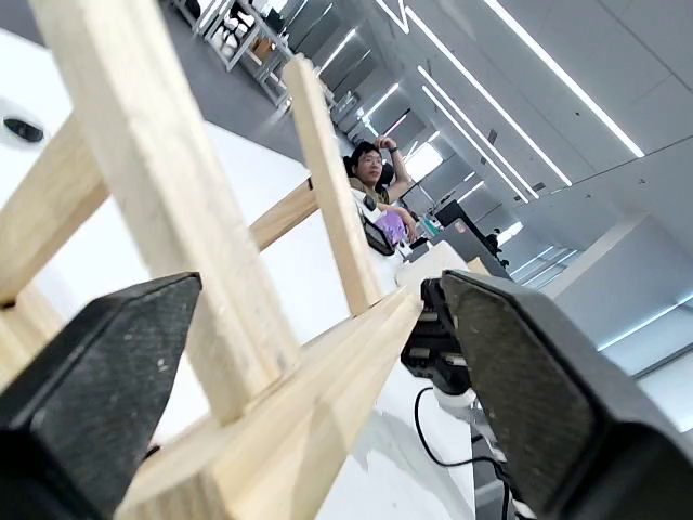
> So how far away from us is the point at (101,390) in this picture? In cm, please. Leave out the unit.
5.7
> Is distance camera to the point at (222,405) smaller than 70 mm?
No
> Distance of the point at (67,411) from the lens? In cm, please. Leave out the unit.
5.0
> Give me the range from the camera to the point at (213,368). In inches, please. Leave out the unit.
3.7
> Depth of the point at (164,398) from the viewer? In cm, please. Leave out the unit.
7.8
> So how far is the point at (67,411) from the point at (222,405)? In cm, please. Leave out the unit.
4.6
